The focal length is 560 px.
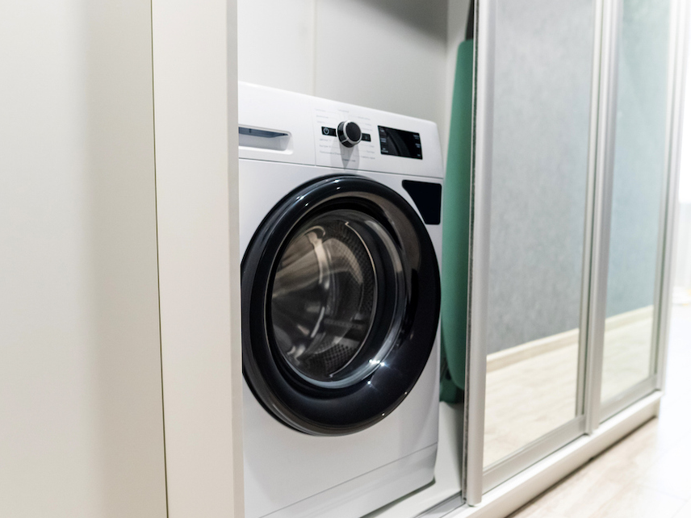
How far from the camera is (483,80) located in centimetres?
119

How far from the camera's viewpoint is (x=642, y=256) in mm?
1896

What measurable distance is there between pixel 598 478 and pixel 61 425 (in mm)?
1350

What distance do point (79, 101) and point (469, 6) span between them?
0.89 metres

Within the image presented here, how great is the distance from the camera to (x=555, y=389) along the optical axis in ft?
5.02

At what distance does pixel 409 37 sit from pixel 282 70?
19.9 inches

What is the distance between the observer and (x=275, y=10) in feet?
4.82

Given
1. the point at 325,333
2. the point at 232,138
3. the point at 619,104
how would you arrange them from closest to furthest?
the point at 232,138, the point at 325,333, the point at 619,104

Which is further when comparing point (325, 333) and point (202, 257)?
point (325, 333)

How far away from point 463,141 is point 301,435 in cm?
80

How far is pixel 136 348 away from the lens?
93 centimetres

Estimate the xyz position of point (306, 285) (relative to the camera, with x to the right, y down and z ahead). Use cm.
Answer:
(-8, 5, 112)

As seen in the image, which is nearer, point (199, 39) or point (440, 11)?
point (199, 39)

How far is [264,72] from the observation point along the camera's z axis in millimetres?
1458

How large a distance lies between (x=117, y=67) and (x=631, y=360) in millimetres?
1791

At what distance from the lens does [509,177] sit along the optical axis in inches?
53.1

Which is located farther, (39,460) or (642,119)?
(642,119)

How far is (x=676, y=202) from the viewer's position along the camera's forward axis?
2010 millimetres

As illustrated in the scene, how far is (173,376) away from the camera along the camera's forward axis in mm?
930

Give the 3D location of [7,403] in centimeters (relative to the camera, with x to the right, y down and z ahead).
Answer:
(-47, 20, 82)

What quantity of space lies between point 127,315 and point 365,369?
1.57 feet

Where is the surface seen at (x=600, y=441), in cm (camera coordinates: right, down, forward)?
(78, 56, 163)

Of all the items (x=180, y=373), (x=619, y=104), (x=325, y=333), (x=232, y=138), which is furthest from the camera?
(x=619, y=104)
